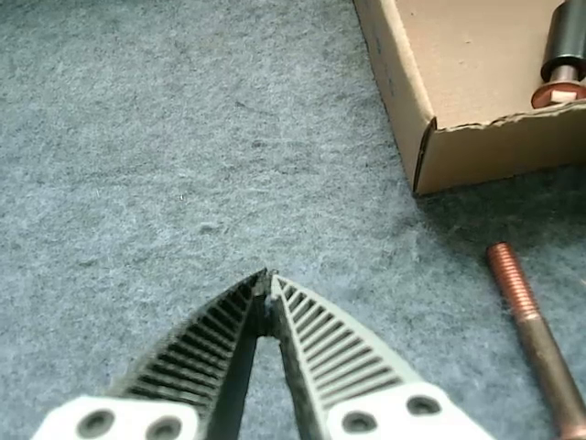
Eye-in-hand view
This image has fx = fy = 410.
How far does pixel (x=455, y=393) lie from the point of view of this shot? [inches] 5.6 inches
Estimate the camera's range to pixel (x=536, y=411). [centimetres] 13.7 centimetres
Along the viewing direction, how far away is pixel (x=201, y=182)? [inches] 7.9 inches
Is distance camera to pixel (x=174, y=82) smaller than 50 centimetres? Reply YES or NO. YES
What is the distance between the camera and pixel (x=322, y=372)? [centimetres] 8.9 centimetres
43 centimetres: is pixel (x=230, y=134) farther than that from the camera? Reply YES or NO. NO
